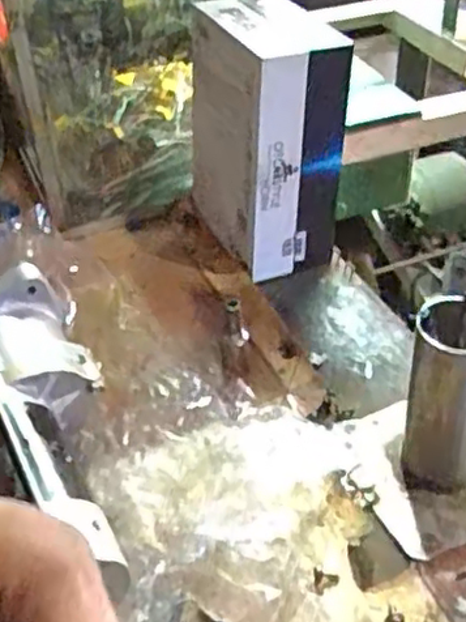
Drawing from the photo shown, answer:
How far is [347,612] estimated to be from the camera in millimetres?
490

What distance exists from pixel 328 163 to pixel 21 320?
296 millimetres

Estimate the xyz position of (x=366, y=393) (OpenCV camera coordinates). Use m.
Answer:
(0.100, 0.060, 0.614)

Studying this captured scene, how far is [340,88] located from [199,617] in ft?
1.30

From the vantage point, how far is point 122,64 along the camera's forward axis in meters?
0.72

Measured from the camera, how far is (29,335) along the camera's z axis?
0.54m

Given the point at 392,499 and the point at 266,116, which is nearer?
the point at 392,499

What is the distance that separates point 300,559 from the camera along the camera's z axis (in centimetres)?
51.8

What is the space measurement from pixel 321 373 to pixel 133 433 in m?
0.16

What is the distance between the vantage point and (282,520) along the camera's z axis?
0.53 m

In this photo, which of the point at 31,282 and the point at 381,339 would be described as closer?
the point at 31,282

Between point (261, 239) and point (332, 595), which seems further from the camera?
point (261, 239)

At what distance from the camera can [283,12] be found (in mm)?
675

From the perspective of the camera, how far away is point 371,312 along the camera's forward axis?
689 mm

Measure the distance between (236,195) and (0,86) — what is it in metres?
0.39

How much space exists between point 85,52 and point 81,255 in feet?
0.60

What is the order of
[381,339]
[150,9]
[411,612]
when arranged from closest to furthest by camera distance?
[411,612] → [381,339] → [150,9]

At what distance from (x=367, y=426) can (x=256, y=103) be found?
260 millimetres

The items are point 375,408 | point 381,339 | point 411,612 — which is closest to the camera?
point 411,612

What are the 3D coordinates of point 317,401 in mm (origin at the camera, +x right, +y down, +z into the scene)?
(64, 66, 617)

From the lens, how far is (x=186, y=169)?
0.83 metres

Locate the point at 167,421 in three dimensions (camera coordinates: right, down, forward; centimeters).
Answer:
(-4.7, 7.8, 60.0)

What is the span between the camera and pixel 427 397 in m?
0.50
